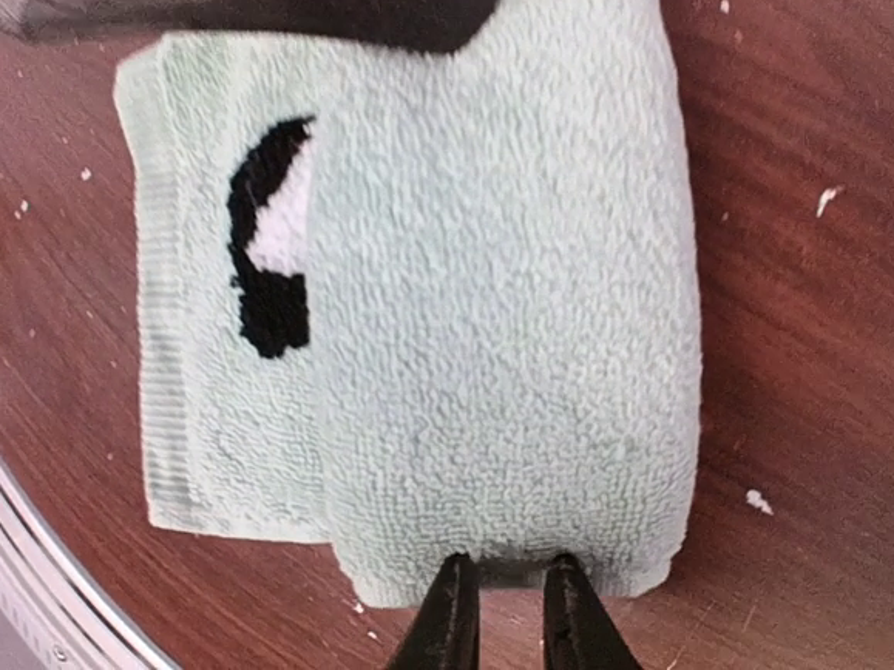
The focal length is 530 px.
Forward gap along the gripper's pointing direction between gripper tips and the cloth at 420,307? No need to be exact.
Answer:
2 cm
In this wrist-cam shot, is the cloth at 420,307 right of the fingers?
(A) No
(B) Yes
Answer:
A
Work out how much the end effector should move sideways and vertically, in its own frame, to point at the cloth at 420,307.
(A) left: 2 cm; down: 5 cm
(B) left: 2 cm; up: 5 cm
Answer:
B
